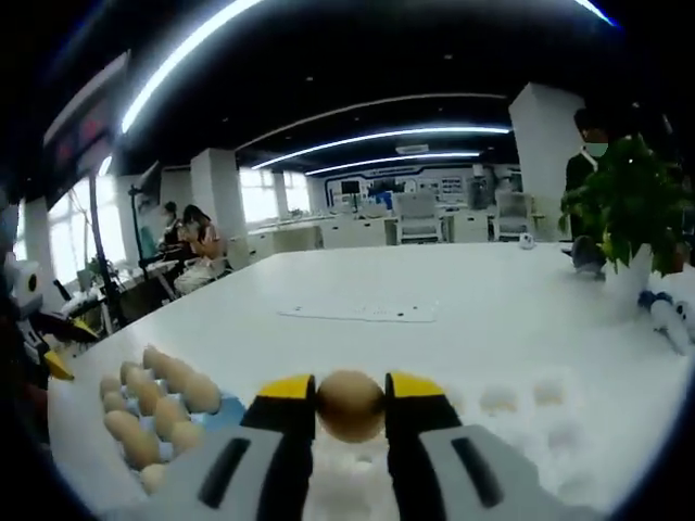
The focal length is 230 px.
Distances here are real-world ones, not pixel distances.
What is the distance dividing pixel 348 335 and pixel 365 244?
7.635ft

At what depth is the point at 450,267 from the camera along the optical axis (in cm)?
57.5

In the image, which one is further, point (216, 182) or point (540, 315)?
point (216, 182)

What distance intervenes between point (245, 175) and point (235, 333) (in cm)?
546.8

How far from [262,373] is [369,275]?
0.401 m

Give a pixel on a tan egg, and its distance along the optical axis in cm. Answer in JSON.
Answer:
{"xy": [351, 405], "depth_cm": 8.9}

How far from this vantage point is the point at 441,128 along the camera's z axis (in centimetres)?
385.4

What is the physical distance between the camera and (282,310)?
0.447m

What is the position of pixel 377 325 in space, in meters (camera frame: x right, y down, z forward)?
(0.043, 0.091, 0.353)

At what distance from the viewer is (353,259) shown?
0.791 metres

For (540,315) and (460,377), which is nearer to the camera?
(460,377)

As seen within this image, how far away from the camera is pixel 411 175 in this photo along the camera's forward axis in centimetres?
516.9

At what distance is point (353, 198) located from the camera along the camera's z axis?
17.995 feet

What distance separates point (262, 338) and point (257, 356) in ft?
0.181

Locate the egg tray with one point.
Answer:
(148,421)

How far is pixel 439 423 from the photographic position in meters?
0.057

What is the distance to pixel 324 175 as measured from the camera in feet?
18.788

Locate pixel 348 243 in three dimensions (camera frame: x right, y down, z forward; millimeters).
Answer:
(-28, -288, 2689)

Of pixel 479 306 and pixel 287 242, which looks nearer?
pixel 479 306
